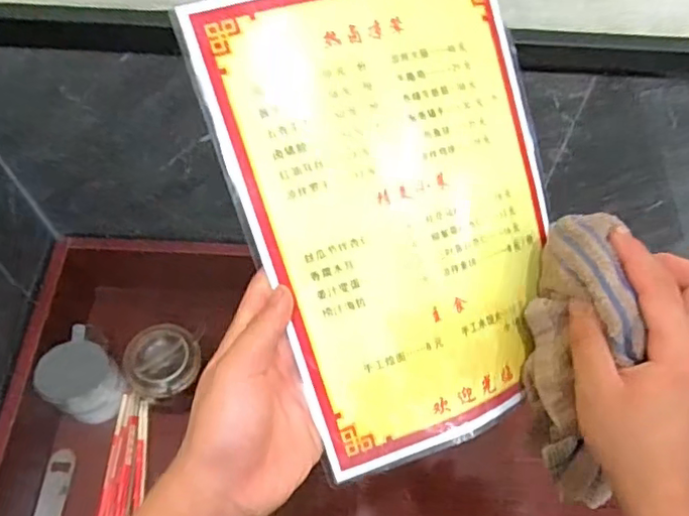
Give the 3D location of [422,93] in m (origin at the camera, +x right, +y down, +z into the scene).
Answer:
(0.050, -0.104, 0.391)

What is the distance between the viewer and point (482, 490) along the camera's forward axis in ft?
2.251

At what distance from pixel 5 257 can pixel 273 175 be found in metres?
0.480

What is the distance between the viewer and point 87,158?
674mm

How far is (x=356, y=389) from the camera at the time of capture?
373 millimetres

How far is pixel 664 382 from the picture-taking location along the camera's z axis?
0.330 meters

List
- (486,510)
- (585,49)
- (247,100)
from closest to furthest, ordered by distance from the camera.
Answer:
(247,100), (585,49), (486,510)

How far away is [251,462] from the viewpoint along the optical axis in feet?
1.073

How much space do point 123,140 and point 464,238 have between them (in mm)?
410

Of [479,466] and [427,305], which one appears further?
[479,466]

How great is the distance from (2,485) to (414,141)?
1.908 feet

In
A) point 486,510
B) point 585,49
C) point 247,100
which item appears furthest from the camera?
point 486,510

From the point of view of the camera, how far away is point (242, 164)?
0.364m

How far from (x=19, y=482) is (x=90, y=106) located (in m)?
0.418

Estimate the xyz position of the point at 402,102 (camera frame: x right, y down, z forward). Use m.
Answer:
(0.037, -0.097, 0.387)

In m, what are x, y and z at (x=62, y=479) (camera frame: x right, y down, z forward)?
(-0.335, 0.264, 0.717)

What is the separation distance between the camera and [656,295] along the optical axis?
340 mm

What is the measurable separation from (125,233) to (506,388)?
1.769 ft

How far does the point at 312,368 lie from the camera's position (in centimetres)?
37.4

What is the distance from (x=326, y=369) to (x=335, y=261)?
6.7 centimetres

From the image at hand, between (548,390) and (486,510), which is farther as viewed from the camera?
(486,510)

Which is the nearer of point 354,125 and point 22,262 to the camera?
point 354,125

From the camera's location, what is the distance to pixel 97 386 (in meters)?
0.716
